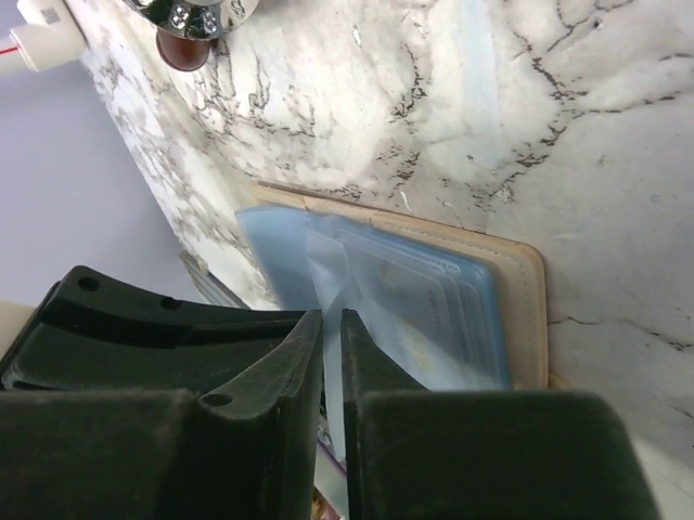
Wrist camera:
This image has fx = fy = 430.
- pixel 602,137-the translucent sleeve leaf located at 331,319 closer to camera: pixel 602,137
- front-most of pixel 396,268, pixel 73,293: pixel 396,268
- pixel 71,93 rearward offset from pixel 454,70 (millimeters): 407
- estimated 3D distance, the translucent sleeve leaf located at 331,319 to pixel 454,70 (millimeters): 110
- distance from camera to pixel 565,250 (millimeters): 92
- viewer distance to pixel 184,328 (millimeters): 175
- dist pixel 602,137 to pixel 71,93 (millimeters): 593
